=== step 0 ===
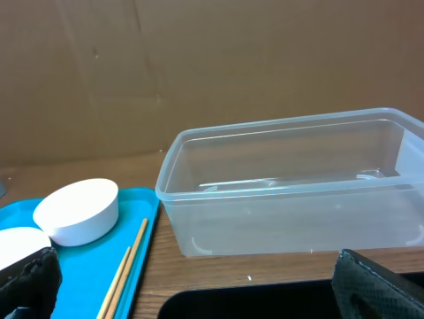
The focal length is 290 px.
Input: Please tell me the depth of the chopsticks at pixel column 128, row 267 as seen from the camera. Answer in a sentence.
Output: Relative to the camera, the chopsticks at pixel column 128, row 267 sit at a depth of 13.1 inches.
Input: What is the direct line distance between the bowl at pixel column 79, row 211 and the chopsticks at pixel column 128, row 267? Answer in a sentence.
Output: Measured point to point, the bowl at pixel column 79, row 211 and the chopsticks at pixel column 128, row 267 are 4.3 inches apart.
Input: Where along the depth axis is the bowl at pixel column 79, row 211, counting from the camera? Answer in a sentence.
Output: The camera is separated from the bowl at pixel column 79, row 211 by 14.9 inches.
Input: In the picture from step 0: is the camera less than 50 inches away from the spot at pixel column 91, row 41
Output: Yes
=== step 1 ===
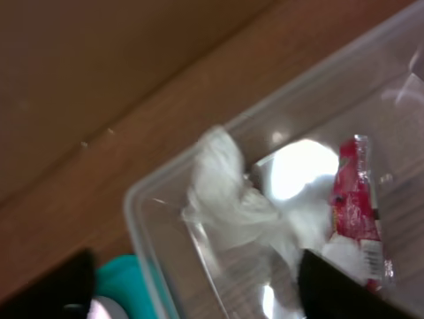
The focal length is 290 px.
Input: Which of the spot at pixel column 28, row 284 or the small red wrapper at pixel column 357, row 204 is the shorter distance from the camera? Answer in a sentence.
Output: Comparing the spot at pixel column 28, row 284 with the small red wrapper at pixel column 357, row 204, the nearer to the camera is the small red wrapper at pixel column 357, row 204.
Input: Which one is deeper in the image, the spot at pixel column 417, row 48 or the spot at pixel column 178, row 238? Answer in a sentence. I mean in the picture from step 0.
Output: Of the two, the spot at pixel column 178, row 238 and the spot at pixel column 417, row 48, the farther is the spot at pixel column 417, row 48.
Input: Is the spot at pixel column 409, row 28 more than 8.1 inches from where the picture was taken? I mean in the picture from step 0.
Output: Yes
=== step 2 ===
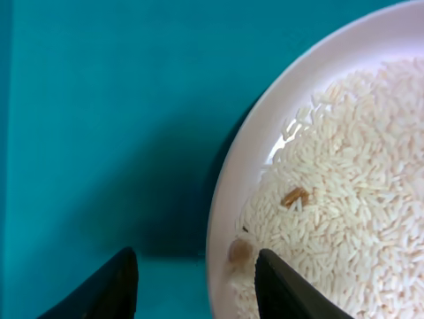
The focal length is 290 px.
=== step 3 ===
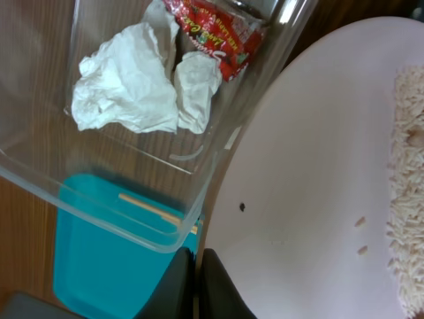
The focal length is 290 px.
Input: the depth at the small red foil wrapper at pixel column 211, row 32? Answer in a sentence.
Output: The depth of the small red foil wrapper at pixel column 211, row 32 is 8.5 inches.
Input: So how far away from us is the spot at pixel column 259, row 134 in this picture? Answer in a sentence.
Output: The distance between the camera and the spot at pixel column 259, row 134 comes out to 4.3 inches.
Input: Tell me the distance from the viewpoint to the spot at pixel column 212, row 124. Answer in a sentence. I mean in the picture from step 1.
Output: Along the camera's viewing axis, the spot at pixel column 212, row 124 is 14.7 inches out.
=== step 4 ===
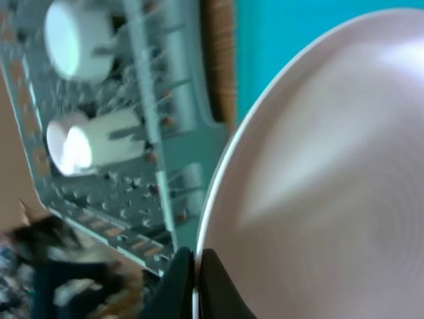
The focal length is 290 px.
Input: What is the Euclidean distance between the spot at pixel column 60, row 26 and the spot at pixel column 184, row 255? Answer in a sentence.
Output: The vector from the spot at pixel column 60, row 26 to the spot at pixel column 184, row 255 has a length of 15.2 inches.
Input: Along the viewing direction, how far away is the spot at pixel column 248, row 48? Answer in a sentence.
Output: From the lens, the spot at pixel column 248, row 48 is about 11.6 inches away.
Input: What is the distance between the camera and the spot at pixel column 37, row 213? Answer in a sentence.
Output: The picture puts the spot at pixel column 37, row 213 at a depth of 30.2 inches.
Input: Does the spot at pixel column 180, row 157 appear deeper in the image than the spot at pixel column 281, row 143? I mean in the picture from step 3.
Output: Yes
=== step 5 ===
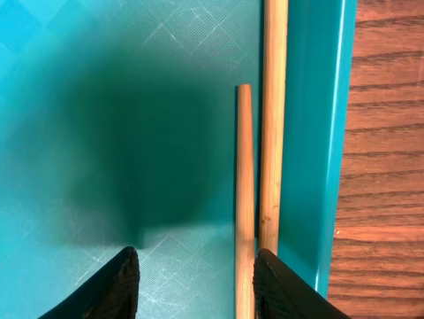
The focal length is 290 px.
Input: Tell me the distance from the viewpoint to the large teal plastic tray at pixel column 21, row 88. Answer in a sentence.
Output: The camera depth at the large teal plastic tray at pixel column 21, row 88 is 3.6 inches.
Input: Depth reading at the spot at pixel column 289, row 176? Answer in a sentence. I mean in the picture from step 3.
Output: The spot at pixel column 289, row 176 is at a depth of 4.7 inches.
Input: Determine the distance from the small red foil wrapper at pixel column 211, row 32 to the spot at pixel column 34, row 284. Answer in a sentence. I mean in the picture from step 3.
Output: The small red foil wrapper at pixel column 211, row 32 and the spot at pixel column 34, row 284 are 20.8 inches apart.
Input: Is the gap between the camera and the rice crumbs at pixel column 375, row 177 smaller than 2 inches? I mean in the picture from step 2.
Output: No
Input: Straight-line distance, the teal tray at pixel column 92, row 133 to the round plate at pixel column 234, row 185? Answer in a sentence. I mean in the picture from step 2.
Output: The 3D distance between the teal tray at pixel column 92, row 133 and the round plate at pixel column 234, row 185 comes to 2.6 inches.
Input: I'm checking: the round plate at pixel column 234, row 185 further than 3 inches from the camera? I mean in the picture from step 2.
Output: Yes
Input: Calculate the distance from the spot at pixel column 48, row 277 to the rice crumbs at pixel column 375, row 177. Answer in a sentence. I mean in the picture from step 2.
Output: distance from the spot at pixel column 48, row 277 to the rice crumbs at pixel column 375, row 177 is roughly 5.7 inches
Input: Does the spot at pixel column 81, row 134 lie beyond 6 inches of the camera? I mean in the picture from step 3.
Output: Yes
